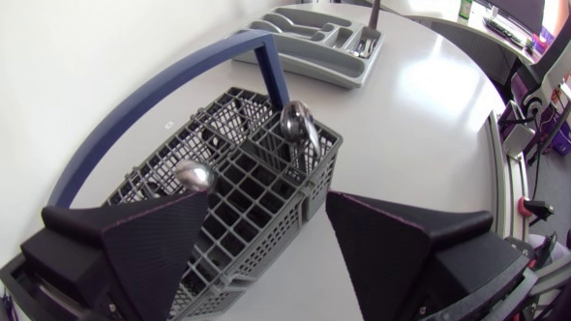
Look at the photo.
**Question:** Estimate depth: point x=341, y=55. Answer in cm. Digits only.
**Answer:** 42

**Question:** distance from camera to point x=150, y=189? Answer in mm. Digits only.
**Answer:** 179

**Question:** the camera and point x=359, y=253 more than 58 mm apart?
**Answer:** Yep

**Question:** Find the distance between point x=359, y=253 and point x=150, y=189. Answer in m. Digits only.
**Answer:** 0.19

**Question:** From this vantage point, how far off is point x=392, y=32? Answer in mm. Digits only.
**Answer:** 552

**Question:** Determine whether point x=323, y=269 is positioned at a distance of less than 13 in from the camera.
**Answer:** Yep

